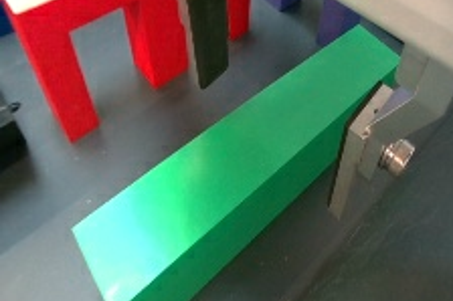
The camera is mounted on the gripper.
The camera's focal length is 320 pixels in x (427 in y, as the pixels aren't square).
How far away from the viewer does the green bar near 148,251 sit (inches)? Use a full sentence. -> In camera coordinates, the green bar near 148,251 has a depth of 5.2 inches.
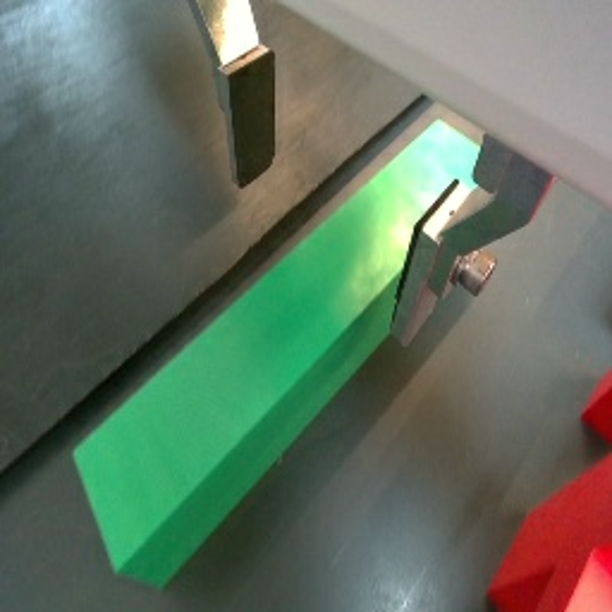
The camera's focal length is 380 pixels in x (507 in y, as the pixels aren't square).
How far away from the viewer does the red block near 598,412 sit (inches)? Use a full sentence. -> In camera coordinates, the red block near 598,412 has a depth of 6.0 inches.
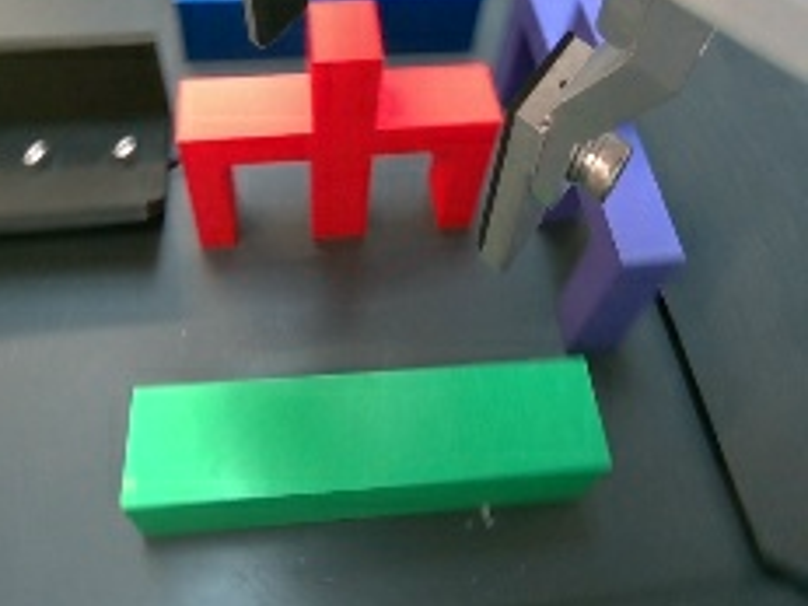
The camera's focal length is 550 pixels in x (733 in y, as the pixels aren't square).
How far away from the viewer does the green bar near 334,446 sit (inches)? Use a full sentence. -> In camera coordinates, the green bar near 334,446 has a depth of 8.8 inches.
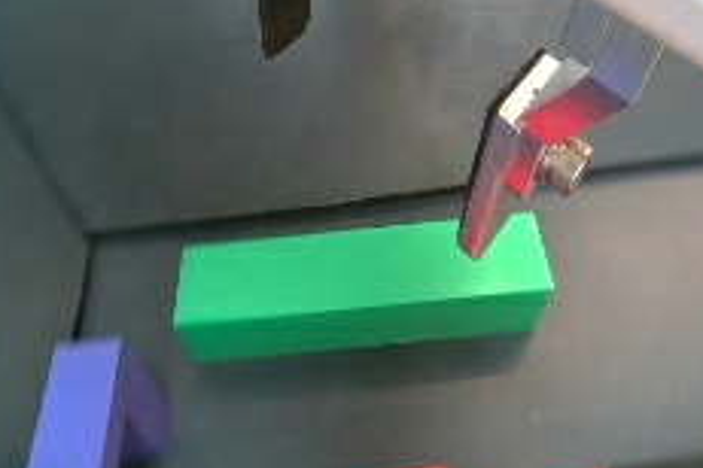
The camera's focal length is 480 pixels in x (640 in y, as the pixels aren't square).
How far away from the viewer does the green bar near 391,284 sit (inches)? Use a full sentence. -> In camera coordinates, the green bar near 391,284 has a depth of 10.0 inches.
